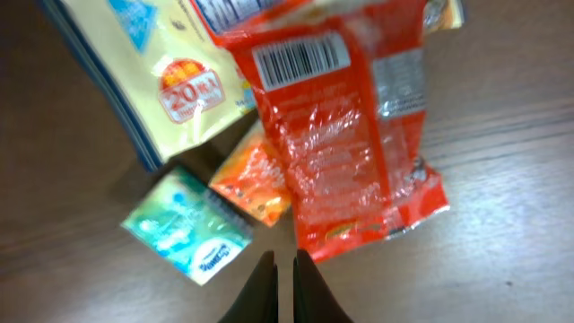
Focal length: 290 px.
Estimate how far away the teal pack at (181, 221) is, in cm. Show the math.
Real size ~ 7.3 cm
Opposite edges: (148, 193), (228, 262)
Size in the image = sqrt((228 - 148)**2 + (262 - 193)**2) = 106 px
Depth = focal length * real size / size in the image = 290 * 7.3 / 106 = 20.0 cm
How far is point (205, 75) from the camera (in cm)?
17.5
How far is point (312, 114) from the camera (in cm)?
14.9
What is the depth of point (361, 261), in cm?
23.9
